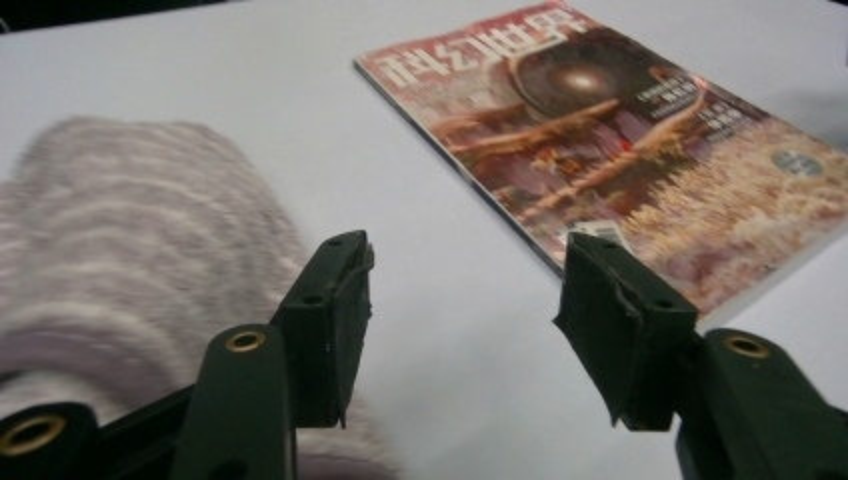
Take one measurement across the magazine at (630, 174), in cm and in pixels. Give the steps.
Physical size ≈ 27.8 cm
Endpoints: (391, 46), (793, 261)
Size in pixels = √((793 − 391)² + (261 − 46)²) = 456 px
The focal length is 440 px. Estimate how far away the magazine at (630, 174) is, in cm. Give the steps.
Depth = focal length × physical size / size in pixels = 440 × 27.8 / 456 = 26.8 cm
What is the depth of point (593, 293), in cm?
8.6
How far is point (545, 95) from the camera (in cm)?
28.6
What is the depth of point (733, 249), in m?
0.200
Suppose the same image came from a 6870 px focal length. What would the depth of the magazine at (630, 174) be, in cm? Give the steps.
Depth = focal length × physical size / size in pixels = 6870 × 27.8 / 456 = 418.8 cm
